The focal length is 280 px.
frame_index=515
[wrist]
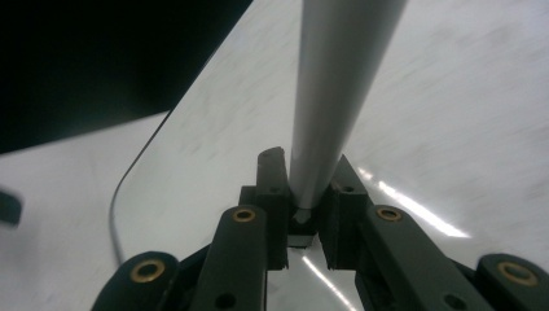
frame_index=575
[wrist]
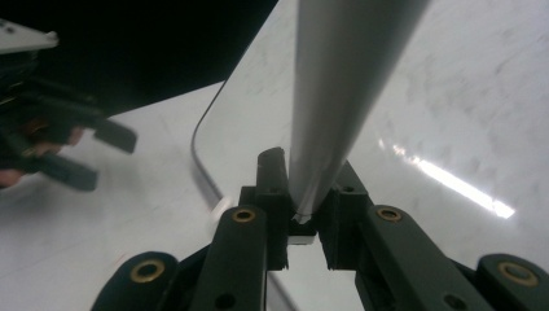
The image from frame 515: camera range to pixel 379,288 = 6.6 centimetres
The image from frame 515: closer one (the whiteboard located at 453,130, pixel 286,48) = the whiteboard located at 453,130
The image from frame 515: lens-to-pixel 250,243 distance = 6.1 centimetres
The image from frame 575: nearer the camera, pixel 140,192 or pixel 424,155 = pixel 424,155
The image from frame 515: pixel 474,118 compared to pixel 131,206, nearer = pixel 474,118
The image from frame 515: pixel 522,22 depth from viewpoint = 9.9 centimetres
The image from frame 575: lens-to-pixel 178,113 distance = 42.9 centimetres
